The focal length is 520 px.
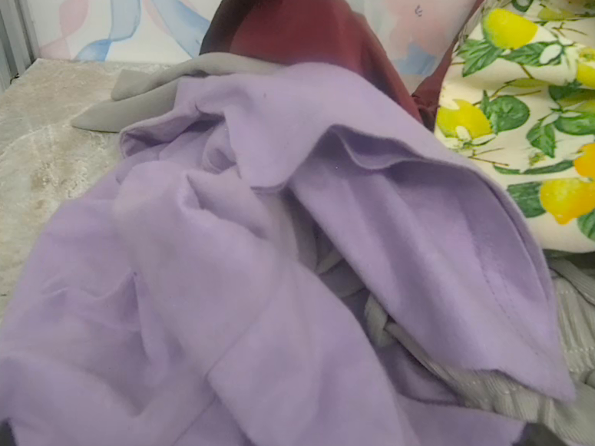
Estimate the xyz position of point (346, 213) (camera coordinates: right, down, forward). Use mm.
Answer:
(17, -4, 192)

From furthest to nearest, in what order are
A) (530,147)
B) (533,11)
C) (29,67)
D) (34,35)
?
(34,35) > (29,67) > (533,11) > (530,147)

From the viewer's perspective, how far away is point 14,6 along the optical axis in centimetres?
44.3

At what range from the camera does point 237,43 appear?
0.298 metres

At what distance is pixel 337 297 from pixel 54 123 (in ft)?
0.947

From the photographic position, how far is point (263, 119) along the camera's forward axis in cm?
20.5

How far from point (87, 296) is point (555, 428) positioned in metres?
0.191

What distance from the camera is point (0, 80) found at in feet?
1.573

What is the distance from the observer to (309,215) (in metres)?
0.200

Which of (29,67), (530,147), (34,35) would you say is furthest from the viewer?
(34,35)

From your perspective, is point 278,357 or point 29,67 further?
point 29,67

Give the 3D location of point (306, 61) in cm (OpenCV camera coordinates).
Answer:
(0.4, -7.3, 24.0)

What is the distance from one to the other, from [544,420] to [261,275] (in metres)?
0.105

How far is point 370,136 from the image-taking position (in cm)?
17.1

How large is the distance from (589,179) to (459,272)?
55 mm

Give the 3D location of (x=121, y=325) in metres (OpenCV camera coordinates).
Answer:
(-0.079, 0.041, 0.230)

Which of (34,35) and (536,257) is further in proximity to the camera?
(34,35)

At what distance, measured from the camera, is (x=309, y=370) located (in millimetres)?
169

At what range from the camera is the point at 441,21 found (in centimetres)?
45.6

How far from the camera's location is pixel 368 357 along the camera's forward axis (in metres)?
0.180

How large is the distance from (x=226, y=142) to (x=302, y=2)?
8.5 cm

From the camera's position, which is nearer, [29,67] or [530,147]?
[530,147]

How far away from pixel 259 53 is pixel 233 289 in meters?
0.153
